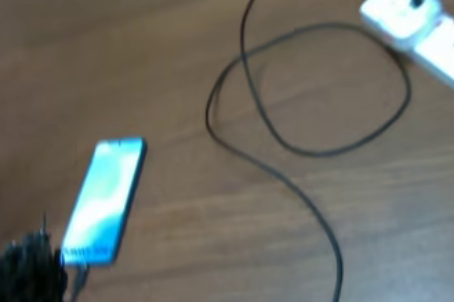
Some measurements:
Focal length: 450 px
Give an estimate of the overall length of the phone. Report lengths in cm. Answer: 15.7
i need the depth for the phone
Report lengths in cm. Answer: 50.5
